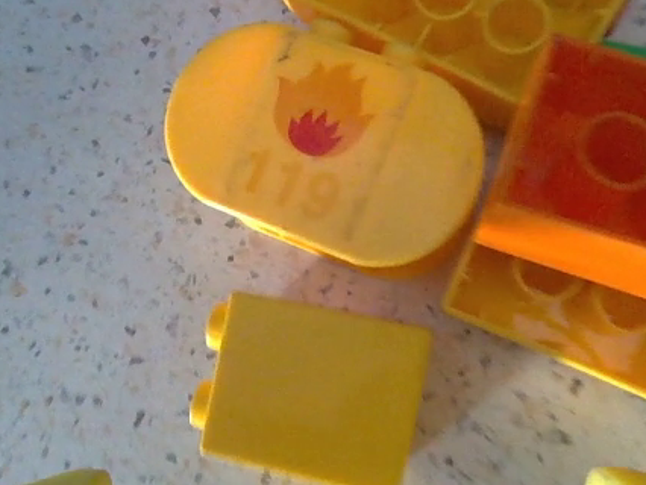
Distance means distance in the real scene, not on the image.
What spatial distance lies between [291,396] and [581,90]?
71mm

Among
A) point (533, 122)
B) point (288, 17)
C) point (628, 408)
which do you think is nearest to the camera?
point (533, 122)

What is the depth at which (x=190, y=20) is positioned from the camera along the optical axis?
157mm

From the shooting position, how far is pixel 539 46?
0.12 metres

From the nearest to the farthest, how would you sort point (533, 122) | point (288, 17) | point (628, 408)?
point (533, 122) < point (628, 408) < point (288, 17)

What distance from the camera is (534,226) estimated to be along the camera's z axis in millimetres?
90

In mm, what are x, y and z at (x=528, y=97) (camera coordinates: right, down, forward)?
(32, -23, 94)

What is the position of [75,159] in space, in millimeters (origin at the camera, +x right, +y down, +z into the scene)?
(-65, -22, 159)

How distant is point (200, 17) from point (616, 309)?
4.77 inches

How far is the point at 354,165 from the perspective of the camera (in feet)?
0.36

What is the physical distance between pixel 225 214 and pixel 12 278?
0.200 ft

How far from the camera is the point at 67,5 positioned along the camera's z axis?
6.50 inches

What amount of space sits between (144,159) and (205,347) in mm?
51

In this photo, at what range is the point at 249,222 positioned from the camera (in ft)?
0.39

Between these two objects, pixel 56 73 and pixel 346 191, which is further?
pixel 56 73

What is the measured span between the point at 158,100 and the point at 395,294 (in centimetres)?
7.9

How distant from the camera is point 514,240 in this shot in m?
0.10

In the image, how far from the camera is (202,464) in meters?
0.14

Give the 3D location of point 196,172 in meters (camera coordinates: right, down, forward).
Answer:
(-0.024, -0.013, 0.117)

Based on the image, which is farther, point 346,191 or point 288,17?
point 288,17

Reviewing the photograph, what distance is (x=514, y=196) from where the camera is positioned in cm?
9.1

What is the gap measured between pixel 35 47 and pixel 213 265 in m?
0.08
